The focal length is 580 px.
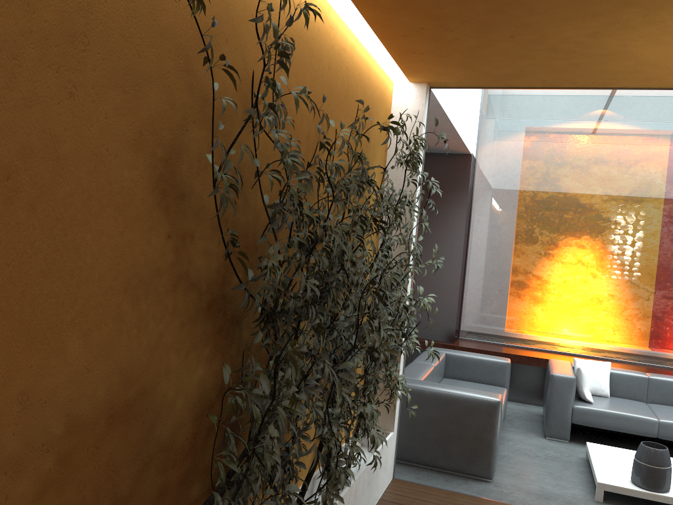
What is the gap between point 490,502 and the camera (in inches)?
165

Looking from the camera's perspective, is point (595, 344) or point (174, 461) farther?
point (595, 344)

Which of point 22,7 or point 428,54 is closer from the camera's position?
point 22,7

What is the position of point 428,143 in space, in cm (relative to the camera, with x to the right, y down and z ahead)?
(108, -128, 683)

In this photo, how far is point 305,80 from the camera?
110 inches

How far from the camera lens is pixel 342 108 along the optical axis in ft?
10.9

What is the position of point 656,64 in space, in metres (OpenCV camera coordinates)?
(1.90, -1.11, 3.46)

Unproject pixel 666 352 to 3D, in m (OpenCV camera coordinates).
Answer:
(3.98, 1.20, 7.02)

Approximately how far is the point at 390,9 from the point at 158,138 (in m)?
1.72

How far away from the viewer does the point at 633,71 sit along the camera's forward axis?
11.8ft

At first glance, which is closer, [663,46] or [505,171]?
[663,46]

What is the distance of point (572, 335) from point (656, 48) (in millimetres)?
4841

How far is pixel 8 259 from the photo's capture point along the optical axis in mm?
1311

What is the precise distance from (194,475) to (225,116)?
1.33 meters

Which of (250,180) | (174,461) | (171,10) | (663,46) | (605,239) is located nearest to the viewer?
(171,10)

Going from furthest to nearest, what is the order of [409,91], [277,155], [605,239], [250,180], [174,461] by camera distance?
1. [605,239]
2. [409,91]
3. [277,155]
4. [250,180]
5. [174,461]

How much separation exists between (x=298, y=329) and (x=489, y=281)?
5759mm

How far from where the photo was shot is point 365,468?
3.62 metres

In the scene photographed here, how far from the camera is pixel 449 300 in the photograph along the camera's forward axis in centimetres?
738

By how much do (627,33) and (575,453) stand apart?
3936mm

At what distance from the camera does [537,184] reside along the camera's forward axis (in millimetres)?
7503

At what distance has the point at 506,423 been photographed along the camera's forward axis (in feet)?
20.4

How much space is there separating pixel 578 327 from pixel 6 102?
23.8 ft
